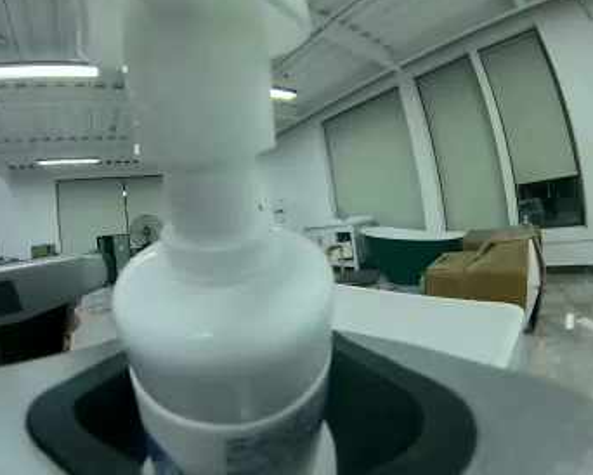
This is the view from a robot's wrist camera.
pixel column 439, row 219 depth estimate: 3.29 m
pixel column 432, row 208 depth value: 3.33 m
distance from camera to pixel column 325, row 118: 4.34 m
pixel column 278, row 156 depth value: 5.36 m
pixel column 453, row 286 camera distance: 1.90 m
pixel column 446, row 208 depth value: 3.31 m
